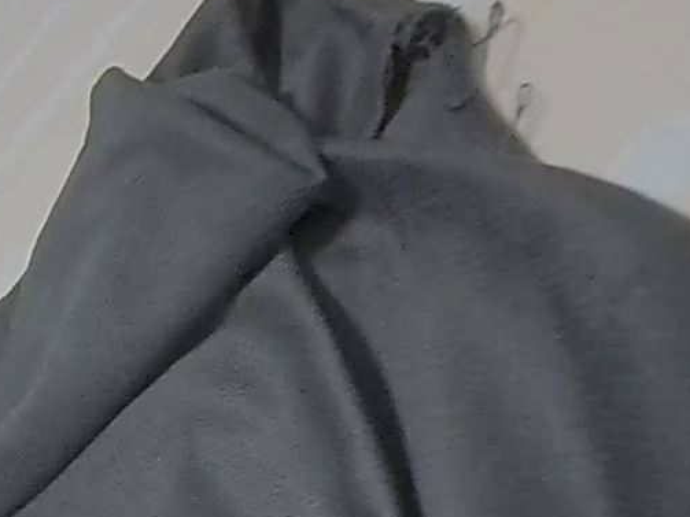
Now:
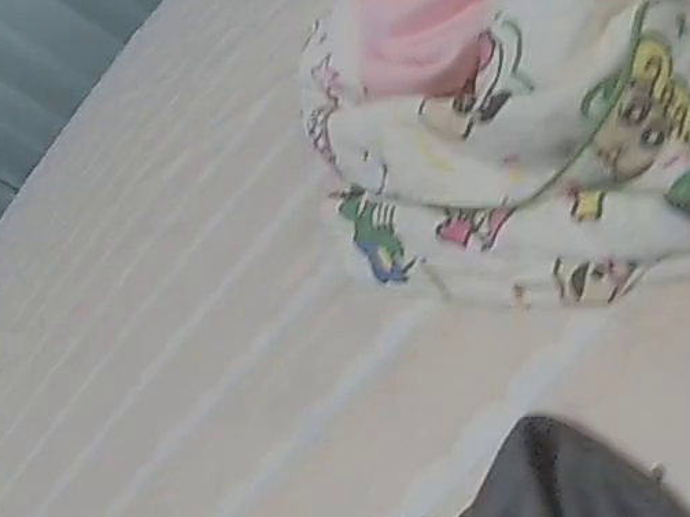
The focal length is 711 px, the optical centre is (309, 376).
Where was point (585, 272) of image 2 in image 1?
out of view
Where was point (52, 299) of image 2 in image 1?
out of view
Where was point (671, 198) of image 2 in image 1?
out of view
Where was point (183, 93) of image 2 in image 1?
out of view
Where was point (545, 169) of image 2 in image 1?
out of view
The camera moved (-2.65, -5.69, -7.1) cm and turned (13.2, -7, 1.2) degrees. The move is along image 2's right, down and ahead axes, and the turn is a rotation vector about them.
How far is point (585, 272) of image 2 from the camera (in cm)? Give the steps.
Match in image 1: out of view, so can't triangulate
Depth by eye ≈ 22.8 cm
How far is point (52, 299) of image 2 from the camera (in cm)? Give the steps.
Match in image 1: out of view, so can't triangulate
Depth by eye ≈ 73.7 cm
